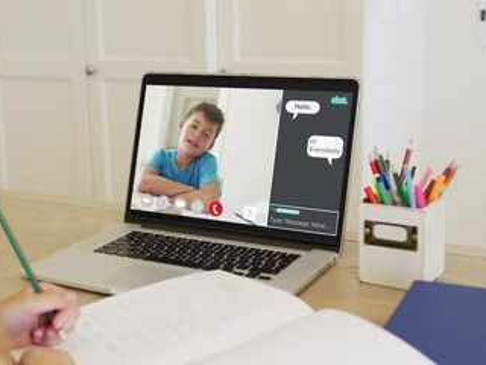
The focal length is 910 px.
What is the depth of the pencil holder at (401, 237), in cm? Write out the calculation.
Opposite edges: (400, 206), (401, 289)
Actual size ≈ 10.6 cm
Apparent size = √((401 − 400)² + (289 − 206)²) = 83 px
Distance = focal length × actual size / apparent size = 910 × 10.6 / 83 = 116.2 cm
